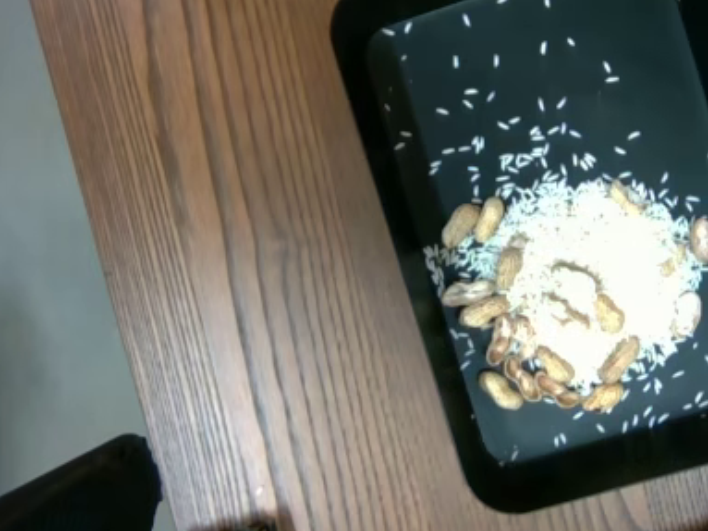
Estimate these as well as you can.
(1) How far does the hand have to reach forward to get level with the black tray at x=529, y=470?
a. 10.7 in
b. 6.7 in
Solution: b
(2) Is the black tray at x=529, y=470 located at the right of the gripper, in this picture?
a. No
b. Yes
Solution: b
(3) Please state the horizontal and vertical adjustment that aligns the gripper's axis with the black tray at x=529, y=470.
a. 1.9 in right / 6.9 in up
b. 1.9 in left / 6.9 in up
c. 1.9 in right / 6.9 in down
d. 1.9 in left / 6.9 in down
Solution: c
